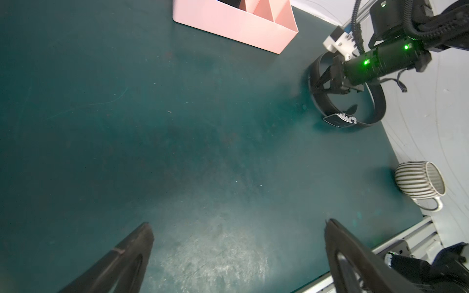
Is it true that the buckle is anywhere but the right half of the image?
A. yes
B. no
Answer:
B
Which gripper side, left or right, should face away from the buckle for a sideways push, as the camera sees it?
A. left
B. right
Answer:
A
